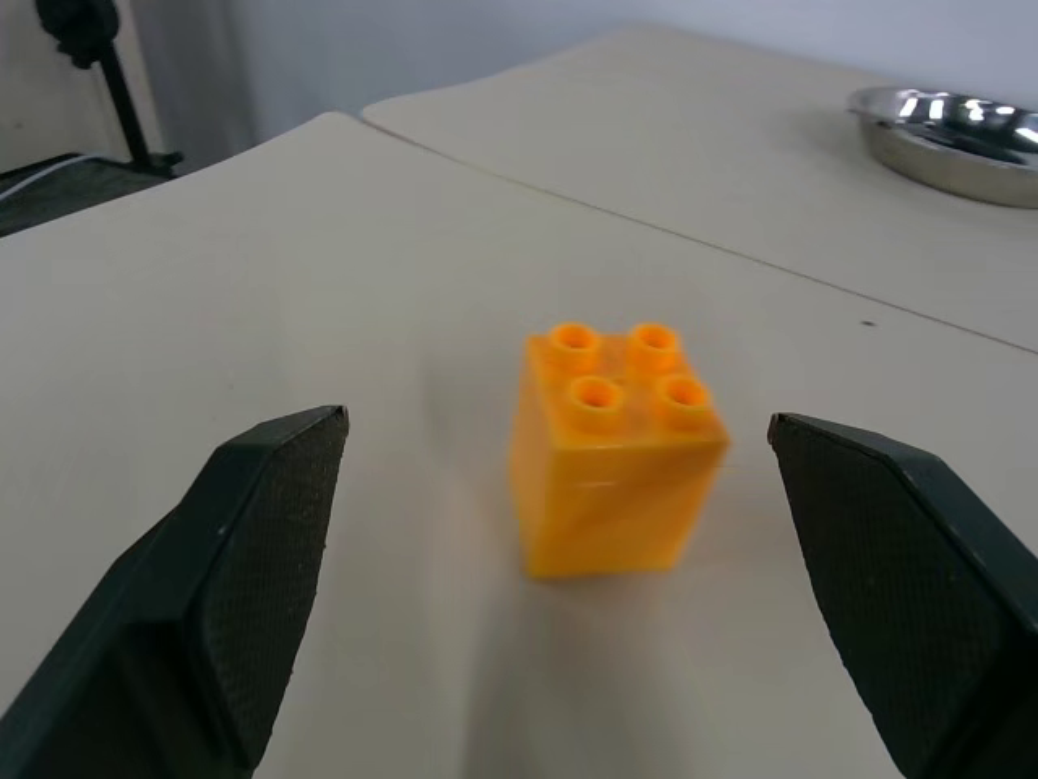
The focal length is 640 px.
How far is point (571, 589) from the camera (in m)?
0.129
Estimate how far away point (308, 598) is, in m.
0.086
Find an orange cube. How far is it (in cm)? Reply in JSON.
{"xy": [618, 434], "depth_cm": 11.8}
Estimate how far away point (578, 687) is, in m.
0.113
